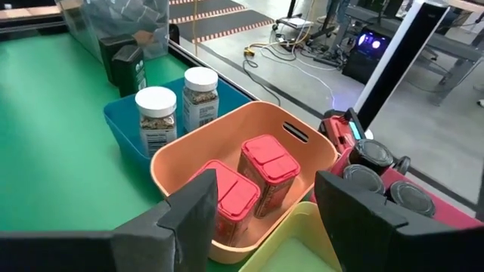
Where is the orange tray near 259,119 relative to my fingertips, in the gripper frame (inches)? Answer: 0.4in right, 2.1in down, 10.5in forward
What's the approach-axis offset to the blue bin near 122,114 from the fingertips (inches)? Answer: about 9.7in
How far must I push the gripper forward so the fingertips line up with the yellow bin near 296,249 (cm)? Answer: about 13.3cm
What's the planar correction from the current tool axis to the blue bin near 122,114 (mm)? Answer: 190mm left, 37mm down
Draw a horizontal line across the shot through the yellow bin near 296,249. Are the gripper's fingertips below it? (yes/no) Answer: no
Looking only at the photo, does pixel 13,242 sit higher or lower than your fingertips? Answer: lower
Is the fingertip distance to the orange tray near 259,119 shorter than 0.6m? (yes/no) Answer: yes
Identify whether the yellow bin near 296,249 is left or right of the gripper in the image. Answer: right
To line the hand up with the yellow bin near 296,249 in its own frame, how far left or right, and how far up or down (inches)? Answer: 2.0in right, 6.9in down
